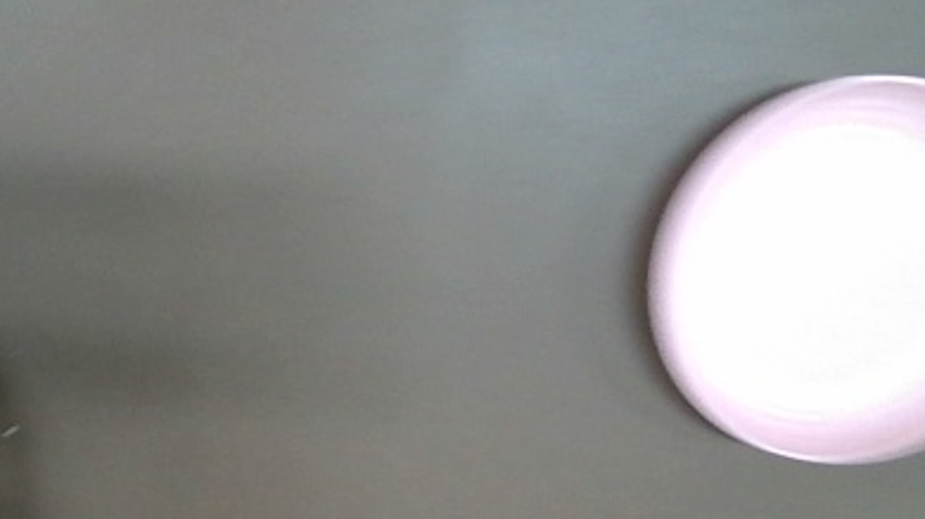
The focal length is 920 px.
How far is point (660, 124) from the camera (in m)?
0.467
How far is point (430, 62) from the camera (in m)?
0.462
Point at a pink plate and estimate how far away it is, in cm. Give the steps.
Position in the image: (864, 245)
Edges: (862, 77), (862, 460)
Size in pixels = 460 - 77 = 383 px
Actual size ≈ 19.9 cm
Depth = focal length · actual size / size in pixels = 920 · 19.9 / 383 = 47.8 cm
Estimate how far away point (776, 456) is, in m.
0.508
